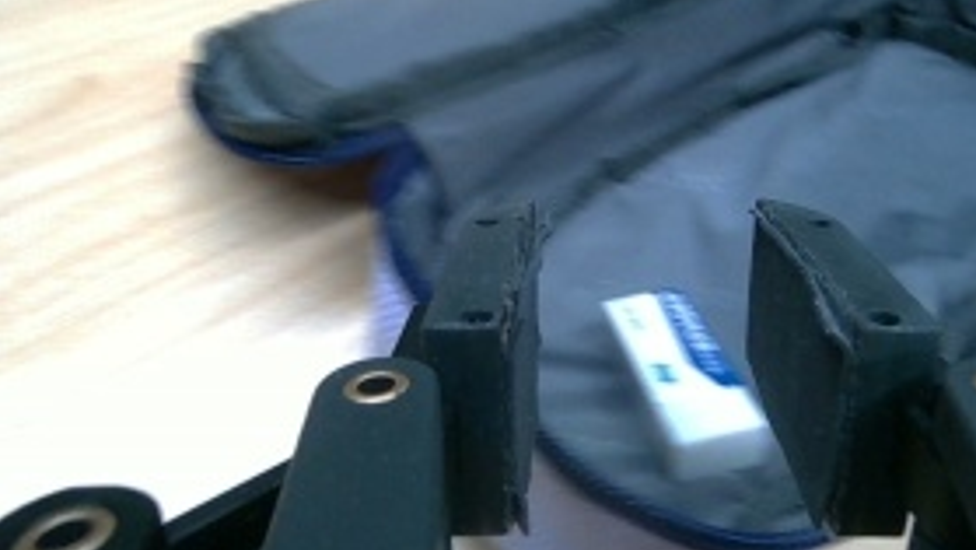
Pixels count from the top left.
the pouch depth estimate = 216 mm
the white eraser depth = 148 mm
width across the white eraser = 19 mm
